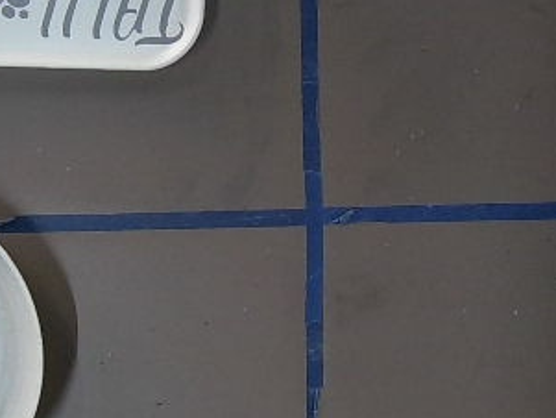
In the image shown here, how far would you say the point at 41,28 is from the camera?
0.488m

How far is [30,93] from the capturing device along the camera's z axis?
491 mm

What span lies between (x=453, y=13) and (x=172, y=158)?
17.9 centimetres

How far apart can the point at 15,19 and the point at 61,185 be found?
0.316ft

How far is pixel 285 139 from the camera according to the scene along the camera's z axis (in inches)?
19.60

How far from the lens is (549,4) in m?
0.499

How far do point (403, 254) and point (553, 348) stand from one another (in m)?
0.105

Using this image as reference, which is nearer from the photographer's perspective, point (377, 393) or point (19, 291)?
point (19, 291)

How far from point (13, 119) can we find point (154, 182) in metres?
0.088

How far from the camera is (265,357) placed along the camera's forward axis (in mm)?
503

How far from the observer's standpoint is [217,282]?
50.0 cm

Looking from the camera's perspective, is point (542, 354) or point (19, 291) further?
point (542, 354)

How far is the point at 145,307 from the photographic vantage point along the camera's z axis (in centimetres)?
50.0

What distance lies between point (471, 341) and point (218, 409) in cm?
15.5

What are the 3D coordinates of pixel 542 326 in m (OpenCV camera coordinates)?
(0.155, 0.069, 0.508)

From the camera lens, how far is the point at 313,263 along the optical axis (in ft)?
1.645

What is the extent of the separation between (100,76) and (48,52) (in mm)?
32

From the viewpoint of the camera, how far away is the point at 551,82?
1.645ft

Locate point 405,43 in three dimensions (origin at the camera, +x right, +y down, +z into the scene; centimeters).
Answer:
(7.2, -9.4, 49.8)

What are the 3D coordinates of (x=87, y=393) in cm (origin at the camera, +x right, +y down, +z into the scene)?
(-11.3, 10.9, 50.1)
